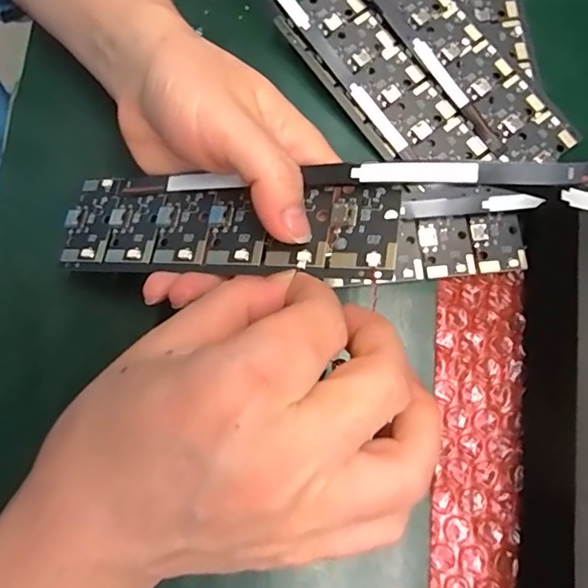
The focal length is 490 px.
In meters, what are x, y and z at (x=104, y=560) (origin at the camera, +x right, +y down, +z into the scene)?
(-0.043, 0.060, 0.112)

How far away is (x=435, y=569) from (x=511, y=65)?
0.221 metres

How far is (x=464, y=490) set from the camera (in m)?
0.190

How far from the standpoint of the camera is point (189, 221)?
0.180m

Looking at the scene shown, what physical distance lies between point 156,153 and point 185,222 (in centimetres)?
2.9

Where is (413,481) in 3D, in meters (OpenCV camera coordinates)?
(0.027, 0.042, 0.111)

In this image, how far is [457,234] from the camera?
21.5 centimetres

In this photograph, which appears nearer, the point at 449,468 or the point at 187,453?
the point at 187,453

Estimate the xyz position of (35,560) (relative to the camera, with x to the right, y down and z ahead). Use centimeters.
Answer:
(-5.9, 6.1, 11.2)

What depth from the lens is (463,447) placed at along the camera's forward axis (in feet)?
0.640

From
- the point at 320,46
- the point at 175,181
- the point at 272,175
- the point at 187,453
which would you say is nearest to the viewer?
the point at 187,453

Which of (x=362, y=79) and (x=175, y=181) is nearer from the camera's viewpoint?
(x=175, y=181)

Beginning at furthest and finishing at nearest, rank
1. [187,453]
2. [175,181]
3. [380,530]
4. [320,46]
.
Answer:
[320,46] → [175,181] → [380,530] → [187,453]

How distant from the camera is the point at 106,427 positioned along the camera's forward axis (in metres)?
0.107

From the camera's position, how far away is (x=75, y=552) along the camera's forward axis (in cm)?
11.1

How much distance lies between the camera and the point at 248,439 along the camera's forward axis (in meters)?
0.098

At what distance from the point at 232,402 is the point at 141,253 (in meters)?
0.102

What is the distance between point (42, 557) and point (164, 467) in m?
0.041

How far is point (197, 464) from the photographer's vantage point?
99 mm

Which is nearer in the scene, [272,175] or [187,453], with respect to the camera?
[187,453]

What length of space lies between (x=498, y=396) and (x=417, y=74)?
0.150 meters

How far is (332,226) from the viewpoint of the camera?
160 mm

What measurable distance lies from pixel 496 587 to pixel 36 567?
6.16 inches
